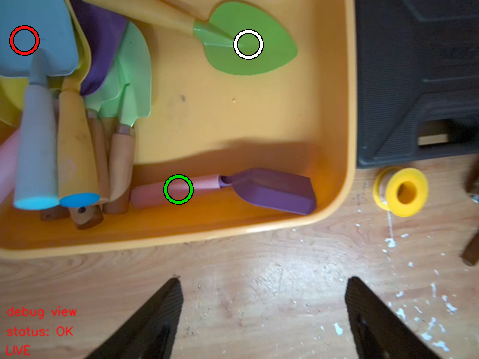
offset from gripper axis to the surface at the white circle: left: 0.02m; up: 0.11m
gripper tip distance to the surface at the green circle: 0.15m
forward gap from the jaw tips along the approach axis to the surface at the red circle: 0.15m
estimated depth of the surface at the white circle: 0.22m
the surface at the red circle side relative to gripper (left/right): left
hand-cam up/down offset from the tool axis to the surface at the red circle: up: 0.11m
